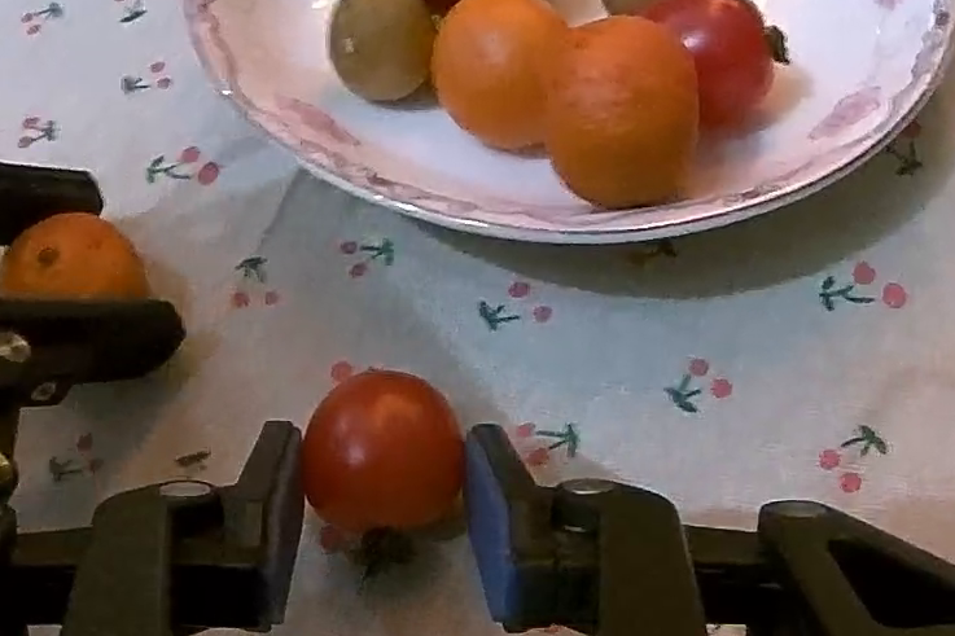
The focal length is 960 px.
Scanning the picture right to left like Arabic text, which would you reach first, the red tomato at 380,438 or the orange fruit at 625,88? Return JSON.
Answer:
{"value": "the orange fruit"}
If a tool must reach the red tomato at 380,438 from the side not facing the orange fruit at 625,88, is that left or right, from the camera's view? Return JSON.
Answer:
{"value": "left"}
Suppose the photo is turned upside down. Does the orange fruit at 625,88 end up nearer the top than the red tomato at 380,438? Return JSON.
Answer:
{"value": "no"}
